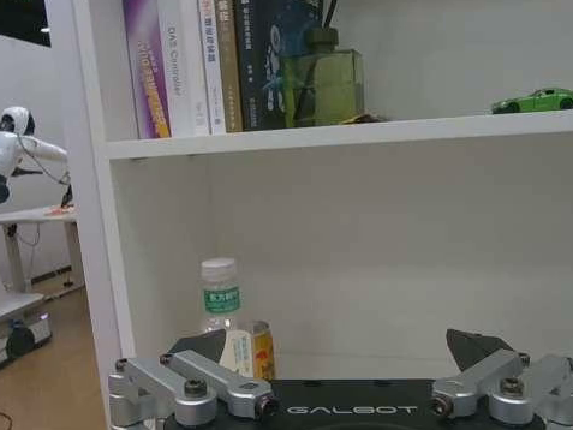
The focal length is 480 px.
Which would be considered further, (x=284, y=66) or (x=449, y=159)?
(x=449, y=159)

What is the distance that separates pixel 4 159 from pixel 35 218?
572 mm

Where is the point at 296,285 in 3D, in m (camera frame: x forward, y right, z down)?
(0.744, 0.015, 0.112)

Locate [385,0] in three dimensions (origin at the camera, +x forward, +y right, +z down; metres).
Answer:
(0.643, 0.134, -0.292)

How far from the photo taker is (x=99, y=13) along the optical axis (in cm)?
51.9

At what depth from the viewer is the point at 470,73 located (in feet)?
2.052

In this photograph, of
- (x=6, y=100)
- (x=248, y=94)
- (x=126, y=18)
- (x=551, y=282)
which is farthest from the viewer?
(x=6, y=100)

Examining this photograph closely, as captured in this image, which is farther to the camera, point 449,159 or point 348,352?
point 348,352

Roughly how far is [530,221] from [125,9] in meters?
0.580

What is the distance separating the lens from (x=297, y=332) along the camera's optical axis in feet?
2.475

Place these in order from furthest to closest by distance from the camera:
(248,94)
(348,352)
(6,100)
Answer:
(6,100), (348,352), (248,94)

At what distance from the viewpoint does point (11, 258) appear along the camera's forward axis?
3548mm

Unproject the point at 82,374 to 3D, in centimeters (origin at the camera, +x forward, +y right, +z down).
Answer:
(247.5, -106.0, 83.0)

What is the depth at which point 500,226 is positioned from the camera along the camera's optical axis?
0.643 meters

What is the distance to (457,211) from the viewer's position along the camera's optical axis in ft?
2.157

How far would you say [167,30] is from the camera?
0.545 metres

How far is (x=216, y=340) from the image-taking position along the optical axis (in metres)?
0.207

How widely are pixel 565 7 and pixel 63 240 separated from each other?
4809 millimetres

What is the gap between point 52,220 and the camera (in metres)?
3.184

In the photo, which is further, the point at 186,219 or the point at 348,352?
the point at 348,352

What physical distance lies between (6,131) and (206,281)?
2.894 metres

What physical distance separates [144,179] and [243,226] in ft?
0.680

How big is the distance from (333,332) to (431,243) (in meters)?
0.209
